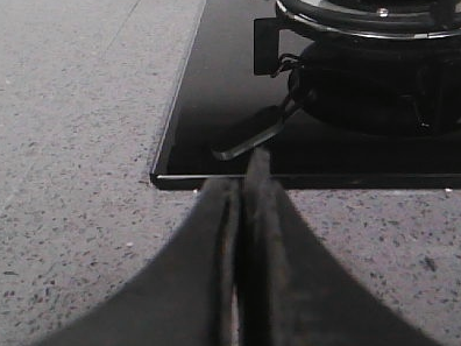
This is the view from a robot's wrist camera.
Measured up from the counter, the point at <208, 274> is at 3.7 inches.
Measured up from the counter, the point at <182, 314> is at 3.9 inches.
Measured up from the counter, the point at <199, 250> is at 3.6 inches.
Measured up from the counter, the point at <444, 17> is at 0.9 inches.
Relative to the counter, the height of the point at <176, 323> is 3.9 inches.
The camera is 5.8 inches above the counter.
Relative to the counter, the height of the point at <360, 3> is 0.8 inches.
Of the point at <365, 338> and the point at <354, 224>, the point at <354, 224> is lower.
